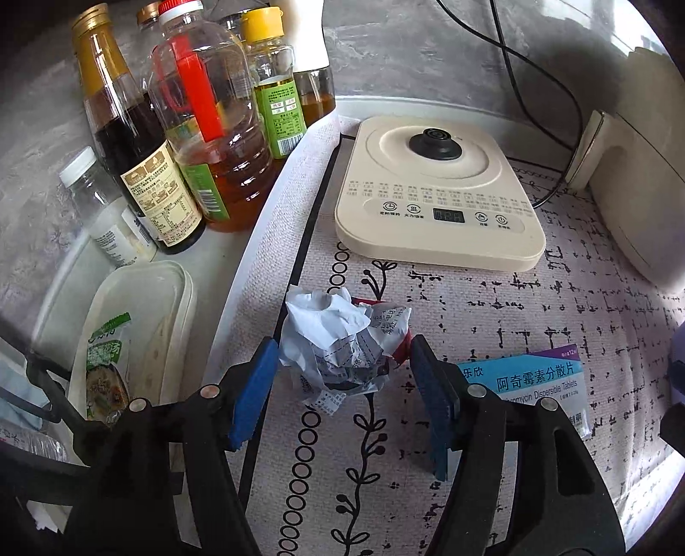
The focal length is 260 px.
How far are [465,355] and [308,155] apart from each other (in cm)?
22.7

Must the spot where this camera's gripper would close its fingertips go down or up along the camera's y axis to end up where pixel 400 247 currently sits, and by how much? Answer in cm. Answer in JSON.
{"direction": "up", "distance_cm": 5.2}

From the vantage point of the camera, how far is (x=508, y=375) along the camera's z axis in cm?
11.5

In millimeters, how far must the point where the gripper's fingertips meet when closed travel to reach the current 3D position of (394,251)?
73

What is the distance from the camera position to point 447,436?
6.7 cm

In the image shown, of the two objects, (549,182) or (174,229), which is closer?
(174,229)

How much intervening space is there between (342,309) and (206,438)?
0.256 feet

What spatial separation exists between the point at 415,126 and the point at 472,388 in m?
0.29

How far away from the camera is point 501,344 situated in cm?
14.9

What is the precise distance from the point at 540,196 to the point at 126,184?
409mm

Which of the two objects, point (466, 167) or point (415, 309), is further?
point (466, 167)

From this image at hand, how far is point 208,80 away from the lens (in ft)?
0.40

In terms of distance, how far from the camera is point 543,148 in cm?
25.8

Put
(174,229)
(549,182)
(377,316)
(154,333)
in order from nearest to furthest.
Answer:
(377,316) → (154,333) → (174,229) → (549,182)

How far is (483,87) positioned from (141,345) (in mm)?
448

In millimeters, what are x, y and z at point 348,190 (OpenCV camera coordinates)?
(5, -67, 203)

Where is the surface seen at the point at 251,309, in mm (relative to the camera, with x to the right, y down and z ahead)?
(-59, 23, 163)

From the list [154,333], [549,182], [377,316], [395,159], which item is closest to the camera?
[377,316]

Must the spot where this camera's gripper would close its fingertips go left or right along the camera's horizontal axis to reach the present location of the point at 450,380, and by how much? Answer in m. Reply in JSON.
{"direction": "right", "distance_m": 0.038}

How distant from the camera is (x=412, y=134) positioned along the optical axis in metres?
0.26

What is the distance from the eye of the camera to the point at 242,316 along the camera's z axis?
0.500 ft

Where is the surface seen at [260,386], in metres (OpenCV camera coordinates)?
(-0.032, 0.043, 0.092)

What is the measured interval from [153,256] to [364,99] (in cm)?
31.1

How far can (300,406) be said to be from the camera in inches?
5.49

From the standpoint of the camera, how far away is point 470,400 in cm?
7.0

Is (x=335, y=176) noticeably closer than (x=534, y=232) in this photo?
No

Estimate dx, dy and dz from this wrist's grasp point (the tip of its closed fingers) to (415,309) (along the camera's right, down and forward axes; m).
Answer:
(0.049, -0.011, 0.040)
